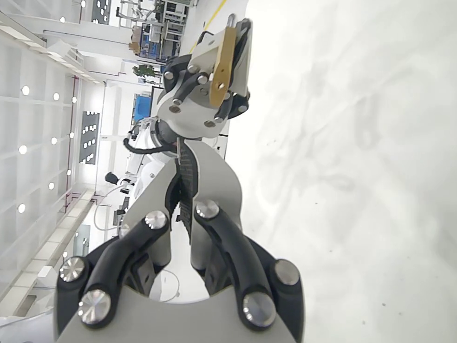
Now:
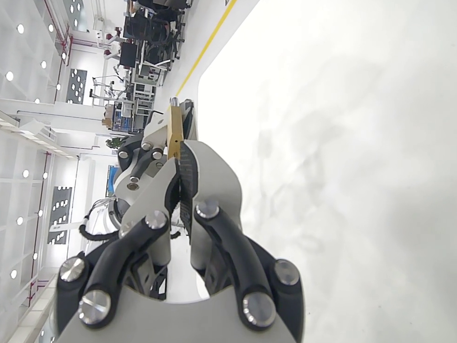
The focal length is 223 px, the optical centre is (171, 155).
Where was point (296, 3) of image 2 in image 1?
out of view
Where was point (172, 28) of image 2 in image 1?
out of view
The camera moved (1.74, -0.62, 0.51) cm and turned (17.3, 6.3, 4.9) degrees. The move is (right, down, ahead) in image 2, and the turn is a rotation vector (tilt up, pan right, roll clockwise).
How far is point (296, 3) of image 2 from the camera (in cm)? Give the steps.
In image 1: out of view, so can't triangulate
Estimated depth ~ 29.1 cm
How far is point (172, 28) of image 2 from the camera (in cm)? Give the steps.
In image 1: out of view, so can't triangulate
Estimated depth ~ 420.5 cm
